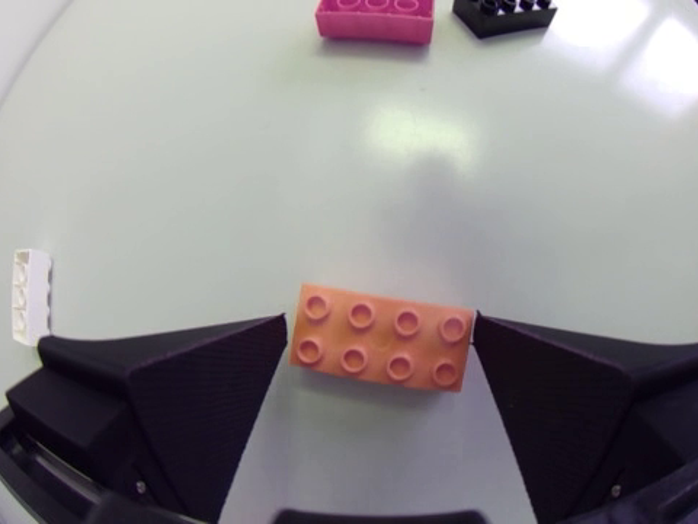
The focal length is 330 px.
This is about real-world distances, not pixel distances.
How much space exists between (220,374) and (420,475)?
0.103m

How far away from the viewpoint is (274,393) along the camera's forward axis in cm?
13.4

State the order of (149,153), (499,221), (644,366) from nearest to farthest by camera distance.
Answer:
(644,366) < (499,221) < (149,153)

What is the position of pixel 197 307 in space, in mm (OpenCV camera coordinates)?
(-72, 22, 144)

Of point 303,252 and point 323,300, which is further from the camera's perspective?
point 303,252

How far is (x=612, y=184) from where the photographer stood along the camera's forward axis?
12.9 centimetres

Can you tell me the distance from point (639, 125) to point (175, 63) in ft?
1.001

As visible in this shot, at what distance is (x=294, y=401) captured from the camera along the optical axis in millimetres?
132

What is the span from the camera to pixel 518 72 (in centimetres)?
14.4

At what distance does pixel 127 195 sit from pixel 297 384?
14.1 centimetres

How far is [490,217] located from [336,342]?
8.4 cm

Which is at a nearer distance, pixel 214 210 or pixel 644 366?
pixel 644 366

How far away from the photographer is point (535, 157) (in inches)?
5.34

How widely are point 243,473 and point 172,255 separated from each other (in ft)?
0.366

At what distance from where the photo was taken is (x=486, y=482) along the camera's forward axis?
117 mm

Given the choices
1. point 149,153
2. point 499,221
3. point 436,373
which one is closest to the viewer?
point 436,373

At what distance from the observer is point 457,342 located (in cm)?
10.5

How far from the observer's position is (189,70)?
6.62 inches

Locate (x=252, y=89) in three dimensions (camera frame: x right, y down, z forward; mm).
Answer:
(-55, -93, 158)

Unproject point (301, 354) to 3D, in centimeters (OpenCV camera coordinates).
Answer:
(-1.7, 3.3, 11.4)

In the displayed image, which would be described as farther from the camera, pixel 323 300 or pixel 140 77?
pixel 140 77

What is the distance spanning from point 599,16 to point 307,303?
0.951 feet

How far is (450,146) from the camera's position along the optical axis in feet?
0.463
